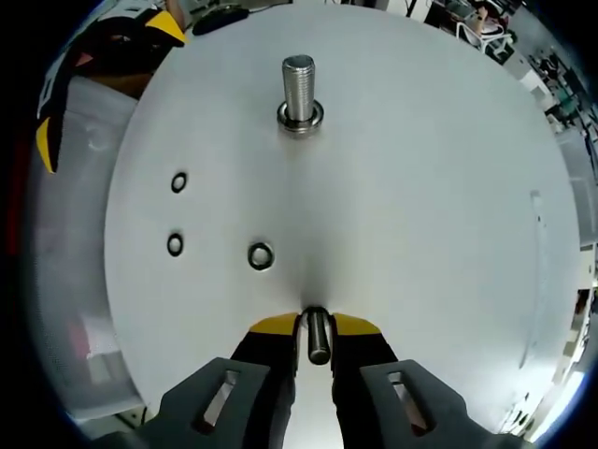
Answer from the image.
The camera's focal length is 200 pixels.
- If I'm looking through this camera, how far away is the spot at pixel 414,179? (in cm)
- The spot at pixel 414,179 sits about 14.1 cm away.
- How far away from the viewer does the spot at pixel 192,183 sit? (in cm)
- That's 14.1 cm.
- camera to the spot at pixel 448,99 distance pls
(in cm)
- That's 15.6 cm.
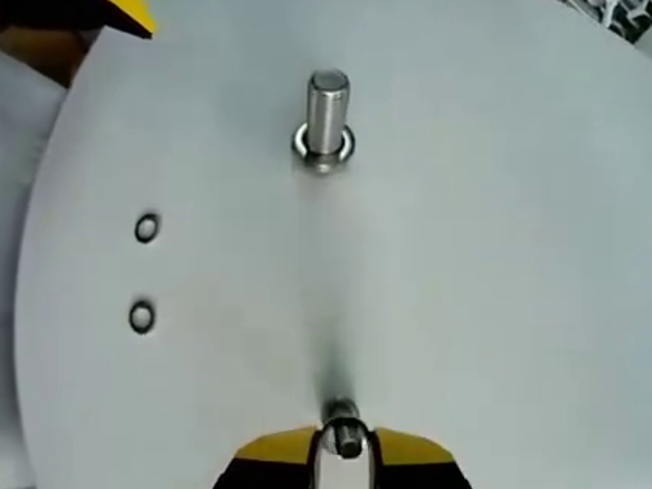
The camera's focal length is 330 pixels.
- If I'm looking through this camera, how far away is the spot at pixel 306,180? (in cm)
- The spot at pixel 306,180 sits about 19.1 cm away.
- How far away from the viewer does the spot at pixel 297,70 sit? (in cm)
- That's 21.9 cm.
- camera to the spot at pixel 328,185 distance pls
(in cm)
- That's 19.1 cm.
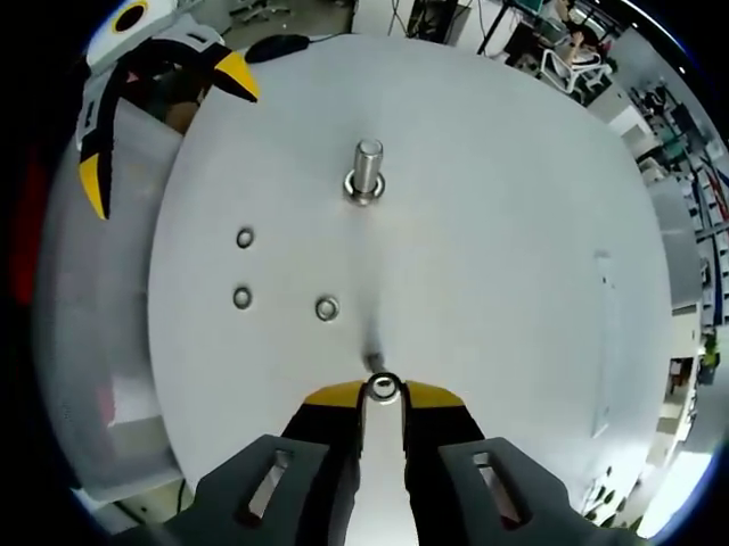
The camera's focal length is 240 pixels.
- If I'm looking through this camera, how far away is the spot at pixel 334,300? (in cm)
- The spot at pixel 334,300 sits about 19.2 cm away.
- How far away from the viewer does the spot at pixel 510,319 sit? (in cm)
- That's 20.7 cm.
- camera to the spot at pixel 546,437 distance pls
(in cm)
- That's 19.0 cm.
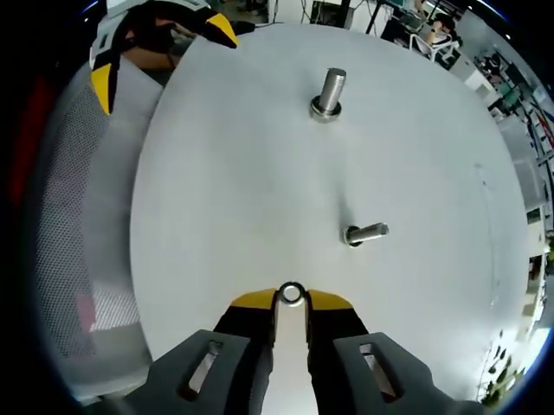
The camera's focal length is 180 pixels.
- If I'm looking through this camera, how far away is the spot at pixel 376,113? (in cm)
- The spot at pixel 376,113 sits about 20.2 cm away.
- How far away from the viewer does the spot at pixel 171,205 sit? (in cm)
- That's 16.3 cm.
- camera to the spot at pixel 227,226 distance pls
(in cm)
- That's 16.0 cm.
